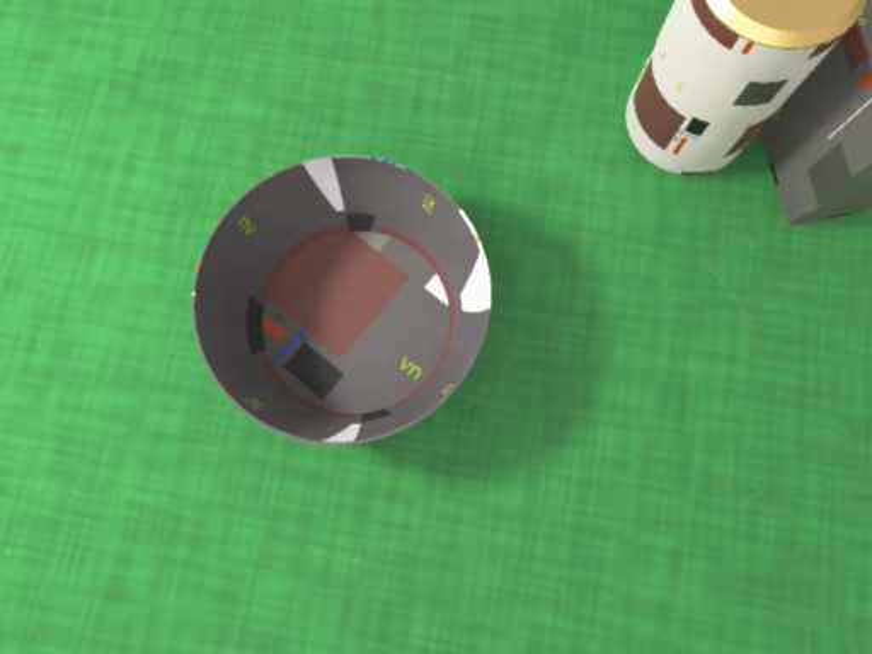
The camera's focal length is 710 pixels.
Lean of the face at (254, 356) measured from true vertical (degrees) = 23
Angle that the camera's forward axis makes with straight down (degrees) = 12
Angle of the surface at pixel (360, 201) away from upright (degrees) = 21
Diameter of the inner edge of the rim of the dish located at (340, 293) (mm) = 131
